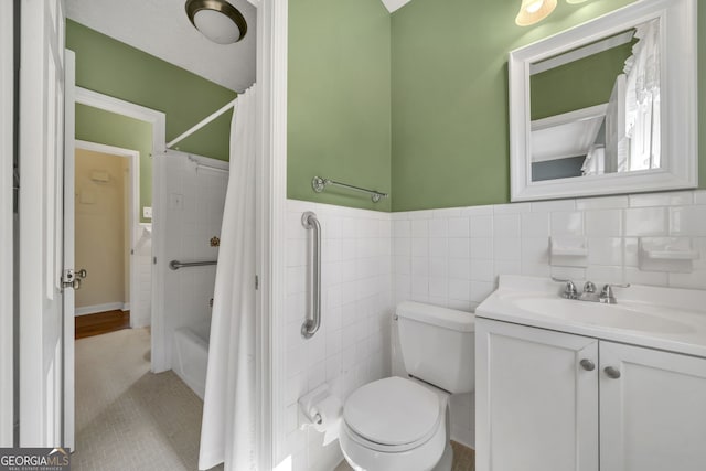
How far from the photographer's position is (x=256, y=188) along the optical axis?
1138 mm

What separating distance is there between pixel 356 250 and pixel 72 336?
1.51m

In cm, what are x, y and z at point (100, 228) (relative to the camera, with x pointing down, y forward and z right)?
(-9, 365, -359)

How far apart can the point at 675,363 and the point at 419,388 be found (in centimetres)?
82

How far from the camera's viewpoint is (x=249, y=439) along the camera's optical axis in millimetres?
1117

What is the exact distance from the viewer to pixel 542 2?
1.15m

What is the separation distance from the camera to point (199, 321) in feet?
7.61

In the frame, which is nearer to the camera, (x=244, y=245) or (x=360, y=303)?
(x=244, y=245)

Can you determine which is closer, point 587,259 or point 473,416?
point 587,259

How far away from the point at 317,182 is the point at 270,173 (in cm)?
24

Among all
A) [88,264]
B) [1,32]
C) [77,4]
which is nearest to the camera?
[1,32]

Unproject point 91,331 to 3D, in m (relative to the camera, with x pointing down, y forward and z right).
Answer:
(1.08, 2.89, -2.95)

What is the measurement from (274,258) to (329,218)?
1.21 feet

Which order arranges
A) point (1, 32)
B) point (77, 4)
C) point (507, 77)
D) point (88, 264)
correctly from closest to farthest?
point (1, 32) → point (507, 77) → point (77, 4) → point (88, 264)

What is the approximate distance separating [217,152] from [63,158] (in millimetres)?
1330

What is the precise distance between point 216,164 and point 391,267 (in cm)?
193

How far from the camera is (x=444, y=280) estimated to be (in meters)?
1.50

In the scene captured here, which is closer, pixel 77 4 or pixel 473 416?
pixel 473 416

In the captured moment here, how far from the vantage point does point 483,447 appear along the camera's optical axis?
0.97 m

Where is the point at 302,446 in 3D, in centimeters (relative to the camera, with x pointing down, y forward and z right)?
(96, 117, -23)

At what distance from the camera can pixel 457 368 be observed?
1191 mm

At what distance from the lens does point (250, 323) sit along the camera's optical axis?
1.15 metres

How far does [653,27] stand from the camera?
1.03 meters
